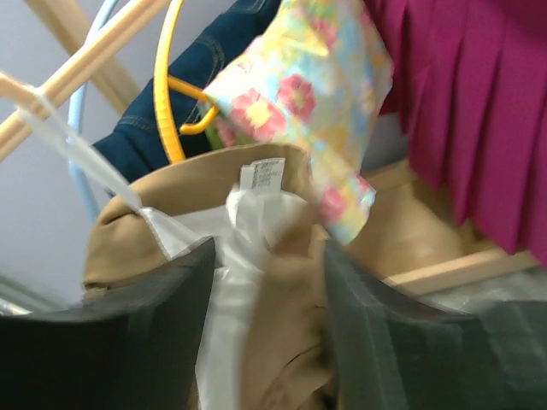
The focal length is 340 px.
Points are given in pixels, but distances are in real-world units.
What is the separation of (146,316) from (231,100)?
224 millimetres

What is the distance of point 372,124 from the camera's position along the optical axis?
1.375 ft

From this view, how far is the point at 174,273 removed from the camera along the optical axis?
3.92 inches

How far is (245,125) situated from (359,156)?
164 millimetres

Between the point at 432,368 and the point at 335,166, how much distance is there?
264 mm

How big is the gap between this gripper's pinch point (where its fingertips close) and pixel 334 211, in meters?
0.163

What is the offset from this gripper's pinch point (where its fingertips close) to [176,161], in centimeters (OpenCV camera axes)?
(-7.1, -4.9, 9.9)

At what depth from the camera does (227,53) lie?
34.3cm

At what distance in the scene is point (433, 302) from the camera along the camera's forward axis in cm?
49.5

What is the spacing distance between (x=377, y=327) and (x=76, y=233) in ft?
2.290

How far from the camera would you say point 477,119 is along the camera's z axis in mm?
361

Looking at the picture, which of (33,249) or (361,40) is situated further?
(33,249)

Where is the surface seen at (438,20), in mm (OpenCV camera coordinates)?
(171, -197, 358)

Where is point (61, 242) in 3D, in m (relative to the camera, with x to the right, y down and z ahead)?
(-0.417, 0.074, 0.636)

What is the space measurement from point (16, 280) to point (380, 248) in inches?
27.20

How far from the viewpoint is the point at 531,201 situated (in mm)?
356

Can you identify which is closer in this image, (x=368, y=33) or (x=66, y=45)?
(x=66, y=45)

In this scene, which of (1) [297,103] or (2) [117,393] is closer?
(2) [117,393]

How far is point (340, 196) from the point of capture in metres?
0.302

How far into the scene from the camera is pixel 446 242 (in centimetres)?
53.9

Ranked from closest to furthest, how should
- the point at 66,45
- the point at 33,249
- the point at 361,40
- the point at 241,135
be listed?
the point at 241,135, the point at 66,45, the point at 361,40, the point at 33,249

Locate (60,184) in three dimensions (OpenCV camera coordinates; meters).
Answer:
(-0.369, -0.033, 0.560)

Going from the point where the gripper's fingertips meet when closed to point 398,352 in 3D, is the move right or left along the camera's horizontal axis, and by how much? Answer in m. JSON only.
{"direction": "right", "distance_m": 0.025}

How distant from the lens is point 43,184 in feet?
1.807

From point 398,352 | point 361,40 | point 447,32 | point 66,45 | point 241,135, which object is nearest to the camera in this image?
point 398,352

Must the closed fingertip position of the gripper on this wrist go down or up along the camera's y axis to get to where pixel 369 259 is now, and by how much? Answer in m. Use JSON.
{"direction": "down", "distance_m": 0.076}

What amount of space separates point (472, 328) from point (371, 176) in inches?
24.13
